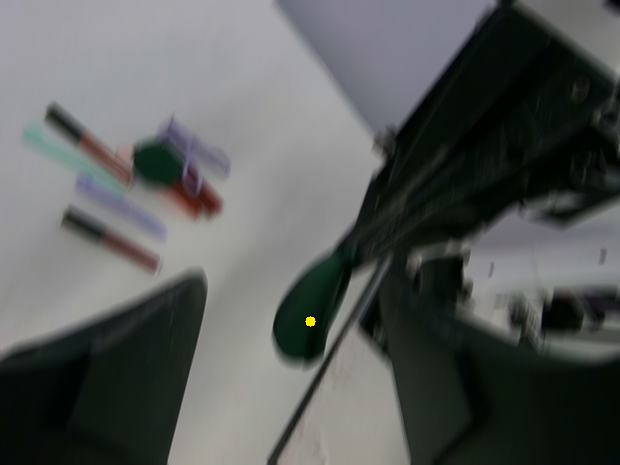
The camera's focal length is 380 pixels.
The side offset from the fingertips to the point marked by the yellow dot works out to 0.7 centimeters to the right.
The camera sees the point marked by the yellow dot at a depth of 14.4 centimeters.
